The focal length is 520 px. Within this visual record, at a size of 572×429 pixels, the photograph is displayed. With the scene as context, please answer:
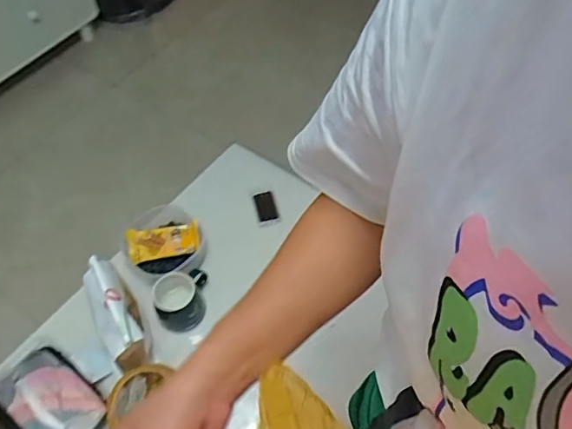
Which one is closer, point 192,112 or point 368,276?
point 368,276

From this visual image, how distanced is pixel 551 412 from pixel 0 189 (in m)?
1.71

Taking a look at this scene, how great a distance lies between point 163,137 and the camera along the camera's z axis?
1.65 meters

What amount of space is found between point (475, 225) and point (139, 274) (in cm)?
82.9

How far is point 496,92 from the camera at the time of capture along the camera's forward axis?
0.748 feet

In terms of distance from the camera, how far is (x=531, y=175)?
0.737 feet

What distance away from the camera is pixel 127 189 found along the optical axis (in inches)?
63.04

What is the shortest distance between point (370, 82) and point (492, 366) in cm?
16.7

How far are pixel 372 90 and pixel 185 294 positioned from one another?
0.75 meters

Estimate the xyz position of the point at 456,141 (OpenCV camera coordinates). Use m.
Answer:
(0.082, -0.035, 0.250)

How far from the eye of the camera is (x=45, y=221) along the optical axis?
58.23 inches

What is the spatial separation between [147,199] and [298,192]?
702 millimetres

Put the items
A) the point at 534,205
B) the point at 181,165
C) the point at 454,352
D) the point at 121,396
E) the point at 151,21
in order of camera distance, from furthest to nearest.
the point at 151,21 > the point at 181,165 > the point at 121,396 > the point at 454,352 > the point at 534,205

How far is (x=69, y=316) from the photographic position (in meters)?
0.99

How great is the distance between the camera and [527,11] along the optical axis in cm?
21.2

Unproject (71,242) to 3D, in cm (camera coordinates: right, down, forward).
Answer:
(-62.5, 8.2, 151.9)

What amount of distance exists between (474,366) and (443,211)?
0.08 meters

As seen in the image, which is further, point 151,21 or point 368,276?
point 151,21

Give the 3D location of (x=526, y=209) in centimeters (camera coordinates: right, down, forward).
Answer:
(10.6, -0.2, 22.8)

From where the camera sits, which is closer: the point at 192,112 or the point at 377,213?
the point at 377,213

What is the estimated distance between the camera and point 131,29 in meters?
2.07

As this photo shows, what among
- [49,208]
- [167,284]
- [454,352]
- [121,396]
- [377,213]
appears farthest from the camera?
[49,208]

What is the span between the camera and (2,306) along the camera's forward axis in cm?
147.0
